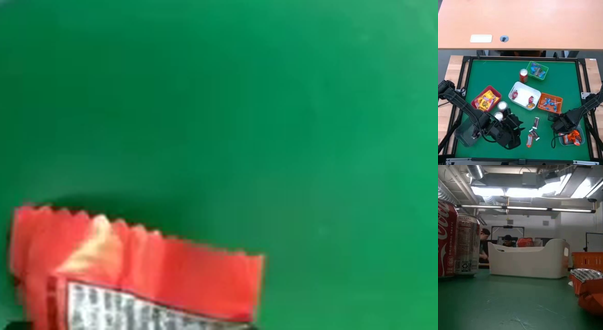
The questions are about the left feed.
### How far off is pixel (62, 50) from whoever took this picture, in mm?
97 millimeters

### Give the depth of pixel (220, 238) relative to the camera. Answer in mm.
118 millimeters

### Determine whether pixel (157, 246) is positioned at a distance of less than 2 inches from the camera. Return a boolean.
False

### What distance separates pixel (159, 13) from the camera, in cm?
10.0 centimeters

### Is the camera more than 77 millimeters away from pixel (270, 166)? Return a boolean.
True

